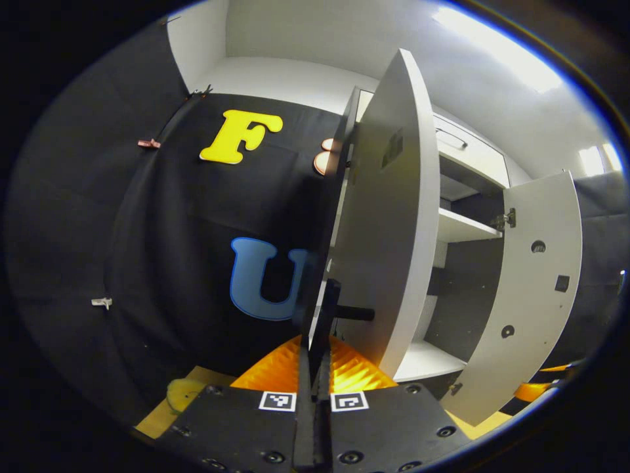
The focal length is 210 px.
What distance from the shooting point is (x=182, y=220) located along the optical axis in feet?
1.97

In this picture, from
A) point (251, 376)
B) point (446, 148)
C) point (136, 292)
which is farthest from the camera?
point (136, 292)

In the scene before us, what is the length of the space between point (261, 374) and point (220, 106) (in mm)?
993

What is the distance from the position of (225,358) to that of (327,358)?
726 mm

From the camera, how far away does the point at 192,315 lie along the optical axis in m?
0.58

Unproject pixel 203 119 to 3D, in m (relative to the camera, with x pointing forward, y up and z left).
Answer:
(0.644, 0.544, 0.450)

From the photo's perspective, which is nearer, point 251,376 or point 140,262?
point 251,376

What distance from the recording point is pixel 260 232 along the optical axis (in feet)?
2.13

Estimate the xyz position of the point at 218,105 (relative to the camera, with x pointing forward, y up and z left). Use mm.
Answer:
(666, 644, 412)

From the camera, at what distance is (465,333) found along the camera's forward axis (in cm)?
44.3

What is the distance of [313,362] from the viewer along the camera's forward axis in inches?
4.27

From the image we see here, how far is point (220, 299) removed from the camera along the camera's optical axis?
0.61 metres

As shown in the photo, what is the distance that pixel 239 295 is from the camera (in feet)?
2.03

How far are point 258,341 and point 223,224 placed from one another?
464 millimetres

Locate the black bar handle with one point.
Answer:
(352, 313)

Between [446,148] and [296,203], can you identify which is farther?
[296,203]

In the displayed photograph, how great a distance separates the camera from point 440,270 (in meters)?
0.65

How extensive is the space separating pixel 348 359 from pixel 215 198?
26.48 inches
